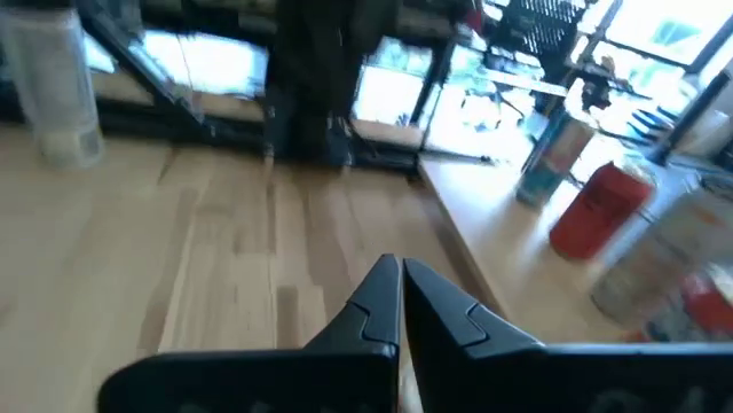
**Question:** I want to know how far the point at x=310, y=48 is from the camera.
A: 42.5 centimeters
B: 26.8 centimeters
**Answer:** A

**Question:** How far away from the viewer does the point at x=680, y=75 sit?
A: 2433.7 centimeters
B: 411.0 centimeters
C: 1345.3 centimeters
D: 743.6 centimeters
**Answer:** B

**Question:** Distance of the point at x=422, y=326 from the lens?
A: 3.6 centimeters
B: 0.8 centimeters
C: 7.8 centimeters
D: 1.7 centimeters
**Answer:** C

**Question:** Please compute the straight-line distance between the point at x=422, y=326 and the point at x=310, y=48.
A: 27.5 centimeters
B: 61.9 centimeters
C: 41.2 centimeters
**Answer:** C

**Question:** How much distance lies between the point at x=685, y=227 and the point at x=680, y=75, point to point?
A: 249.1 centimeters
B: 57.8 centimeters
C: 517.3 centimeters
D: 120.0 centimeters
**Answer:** C

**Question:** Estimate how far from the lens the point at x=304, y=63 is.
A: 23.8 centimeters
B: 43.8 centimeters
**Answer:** B

